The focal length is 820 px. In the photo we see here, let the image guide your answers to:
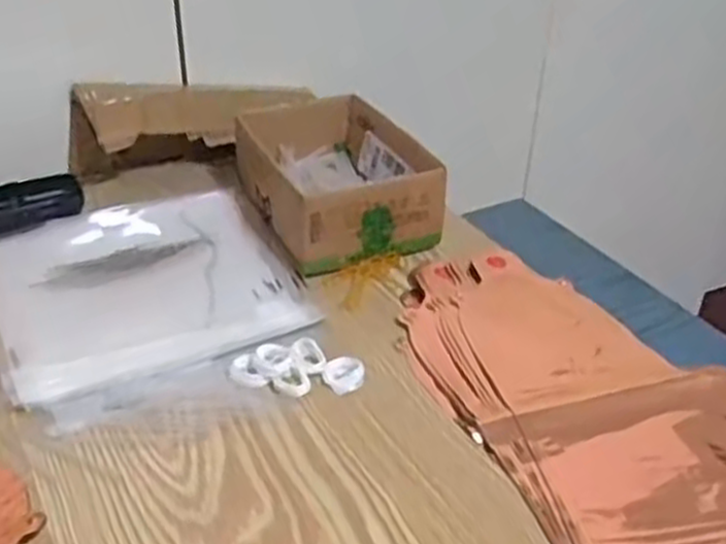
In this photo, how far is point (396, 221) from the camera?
25.77 inches

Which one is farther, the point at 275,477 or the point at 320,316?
the point at 320,316

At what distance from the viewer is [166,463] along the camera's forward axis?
482mm

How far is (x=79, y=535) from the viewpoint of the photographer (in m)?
0.44

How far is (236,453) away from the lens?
48.8cm

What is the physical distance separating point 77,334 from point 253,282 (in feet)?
0.44

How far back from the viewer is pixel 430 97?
1.24 metres

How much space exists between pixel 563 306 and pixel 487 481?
0.18m

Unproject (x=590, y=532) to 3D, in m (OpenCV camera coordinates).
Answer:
(0.122, 0.139, 0.442)

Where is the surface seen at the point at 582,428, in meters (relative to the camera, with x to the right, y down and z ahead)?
(0.133, 0.095, 0.504)

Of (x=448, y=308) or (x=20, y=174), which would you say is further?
(x=20, y=174)

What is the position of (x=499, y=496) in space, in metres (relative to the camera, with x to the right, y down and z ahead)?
(0.078, 0.128, 0.468)

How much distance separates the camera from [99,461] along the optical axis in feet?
1.58

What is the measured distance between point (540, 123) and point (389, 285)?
0.57 metres

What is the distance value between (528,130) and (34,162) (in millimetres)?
669

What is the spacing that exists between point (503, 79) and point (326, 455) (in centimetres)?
77.7

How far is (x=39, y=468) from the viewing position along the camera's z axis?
1.557 ft

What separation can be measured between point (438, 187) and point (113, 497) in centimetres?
34.2

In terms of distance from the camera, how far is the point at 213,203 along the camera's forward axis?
2.366 feet

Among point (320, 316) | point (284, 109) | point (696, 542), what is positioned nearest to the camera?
point (696, 542)

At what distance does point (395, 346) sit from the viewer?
22.72 inches

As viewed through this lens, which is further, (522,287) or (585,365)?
(522,287)

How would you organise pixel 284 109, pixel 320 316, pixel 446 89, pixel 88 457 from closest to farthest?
pixel 88 457, pixel 320 316, pixel 284 109, pixel 446 89
